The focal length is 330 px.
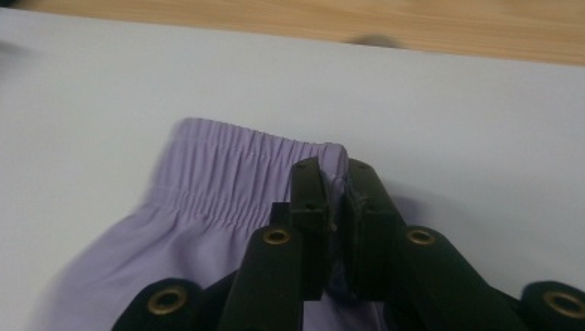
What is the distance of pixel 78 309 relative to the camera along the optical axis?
0.547ft

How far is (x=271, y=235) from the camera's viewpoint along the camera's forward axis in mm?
76

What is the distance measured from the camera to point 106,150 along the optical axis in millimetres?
231

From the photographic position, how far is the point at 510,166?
0.501 feet

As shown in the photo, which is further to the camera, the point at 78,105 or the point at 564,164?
the point at 78,105

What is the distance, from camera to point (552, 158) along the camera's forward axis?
15.0 cm

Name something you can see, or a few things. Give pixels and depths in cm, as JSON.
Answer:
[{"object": "elastic waistband", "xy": [235, 169], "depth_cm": 17.4}]

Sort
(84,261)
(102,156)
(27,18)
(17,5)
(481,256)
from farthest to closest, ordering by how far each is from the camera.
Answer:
(17,5)
(27,18)
(102,156)
(84,261)
(481,256)

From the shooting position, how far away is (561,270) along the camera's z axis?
125 millimetres

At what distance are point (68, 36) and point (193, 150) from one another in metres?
0.281

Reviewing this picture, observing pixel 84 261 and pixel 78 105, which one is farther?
pixel 78 105

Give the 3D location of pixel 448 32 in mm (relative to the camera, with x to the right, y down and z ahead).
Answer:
(116, -99, 240)

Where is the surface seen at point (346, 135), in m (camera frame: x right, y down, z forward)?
(0.031, -0.017, 0.187)

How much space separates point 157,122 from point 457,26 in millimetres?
231

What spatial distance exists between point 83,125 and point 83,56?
0.104 meters

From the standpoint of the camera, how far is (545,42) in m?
0.212

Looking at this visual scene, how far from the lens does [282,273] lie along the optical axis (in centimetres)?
6.2

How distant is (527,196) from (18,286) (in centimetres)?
27.3
